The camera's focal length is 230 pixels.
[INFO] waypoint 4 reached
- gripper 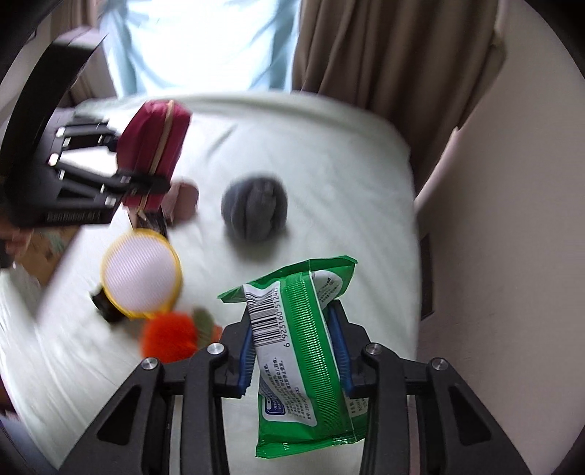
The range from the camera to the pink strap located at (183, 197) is 279 mm.
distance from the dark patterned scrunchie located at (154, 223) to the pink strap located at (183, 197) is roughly 57 mm
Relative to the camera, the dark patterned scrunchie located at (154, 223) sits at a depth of 244 mm.
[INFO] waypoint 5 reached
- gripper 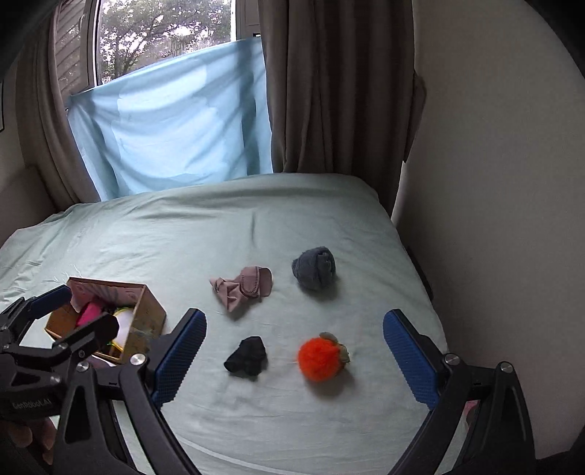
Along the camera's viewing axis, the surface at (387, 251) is 503 mm out.
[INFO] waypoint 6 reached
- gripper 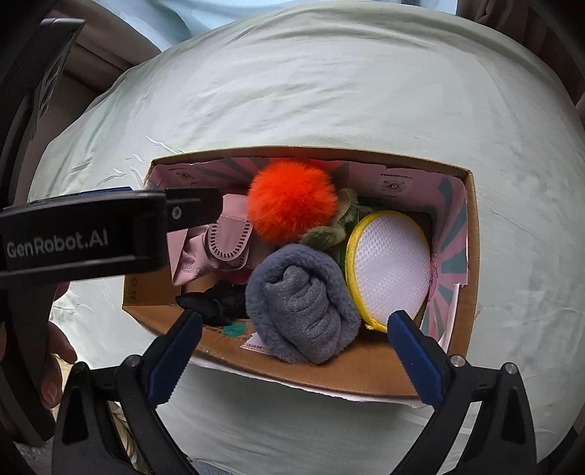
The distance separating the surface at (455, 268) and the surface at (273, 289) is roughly 129 mm.
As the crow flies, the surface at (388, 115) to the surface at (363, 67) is 111 mm.
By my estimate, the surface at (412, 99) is 216 mm from the camera.
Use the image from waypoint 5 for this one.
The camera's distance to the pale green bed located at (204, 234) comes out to 590 mm.
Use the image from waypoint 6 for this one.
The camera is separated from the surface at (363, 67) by 242 mm.
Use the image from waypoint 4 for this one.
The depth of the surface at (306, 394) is 78 mm.
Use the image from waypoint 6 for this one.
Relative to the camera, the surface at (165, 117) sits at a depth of 347 mm.
